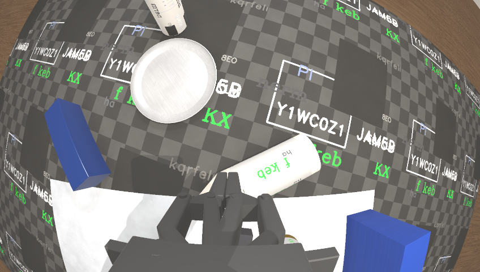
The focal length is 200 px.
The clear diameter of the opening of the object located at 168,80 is 6.0 inches.
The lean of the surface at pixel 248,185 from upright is 85 degrees.
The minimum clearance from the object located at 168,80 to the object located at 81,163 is 4.5 inches.
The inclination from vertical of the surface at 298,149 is 61 degrees.
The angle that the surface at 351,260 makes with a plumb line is 0 degrees.
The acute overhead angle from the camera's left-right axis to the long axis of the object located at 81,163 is 55 degrees.
